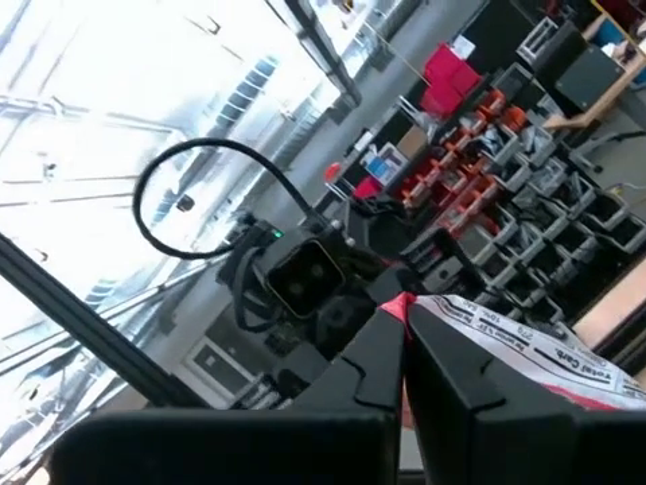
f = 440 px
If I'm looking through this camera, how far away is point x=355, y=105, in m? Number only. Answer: 4.608
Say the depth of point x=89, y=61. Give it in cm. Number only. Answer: 281.3
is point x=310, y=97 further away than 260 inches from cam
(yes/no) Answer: No.
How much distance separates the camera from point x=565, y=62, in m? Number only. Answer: 1.863
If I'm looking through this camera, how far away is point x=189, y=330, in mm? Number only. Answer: 4726
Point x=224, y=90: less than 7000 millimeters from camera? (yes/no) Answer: Yes.
